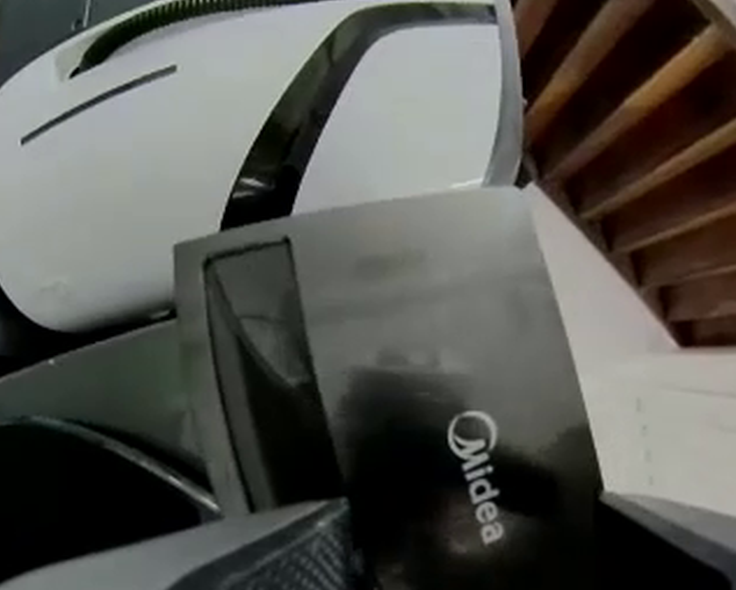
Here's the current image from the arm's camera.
Out of the spot at pixel 681,321 and the spot at pixel 658,398, closest to the camera is the spot at pixel 681,321.
The real-world distance between the spot at pixel 658,398 and the spot at pixel 189,63 is approximately 278.9 cm.
The photo places the spot at pixel 644,186 at a depth of 117.0 cm.
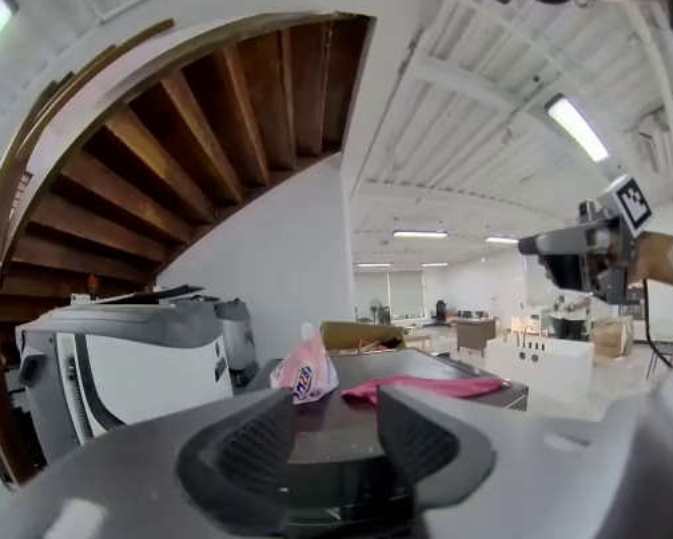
Out of the spot at pixel 345,211 and the spot at pixel 271,328, closest to the camera is the spot at pixel 271,328.
The real-world distance between the spot at pixel 345,211 and the spot at pixel 195,247 is approximately 131.8 cm.
The photo places the spot at pixel 195,247 at a depth of 148.3 cm.
